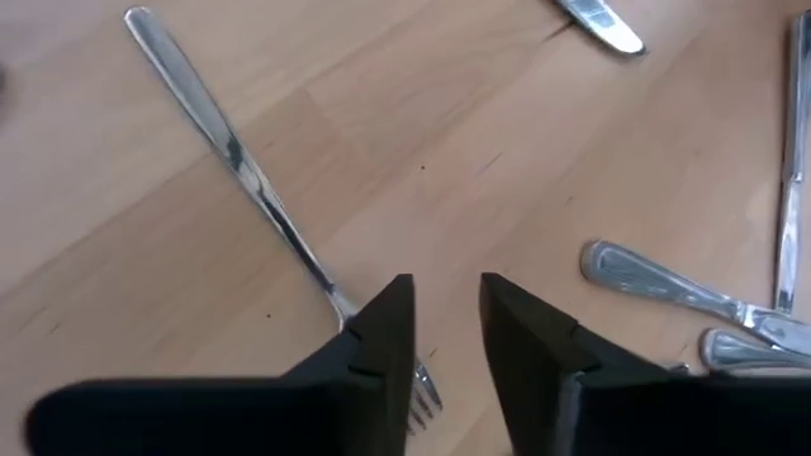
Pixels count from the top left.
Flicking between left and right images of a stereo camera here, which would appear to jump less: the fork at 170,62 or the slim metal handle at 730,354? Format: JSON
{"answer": "the slim metal handle"}

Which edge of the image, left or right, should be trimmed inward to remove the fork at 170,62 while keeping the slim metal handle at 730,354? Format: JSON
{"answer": "left"}

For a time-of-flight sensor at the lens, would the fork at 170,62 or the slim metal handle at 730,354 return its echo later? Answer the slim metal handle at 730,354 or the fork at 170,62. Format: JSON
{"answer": "the slim metal handle"}

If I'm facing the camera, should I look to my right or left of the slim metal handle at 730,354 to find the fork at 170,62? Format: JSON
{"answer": "right"}

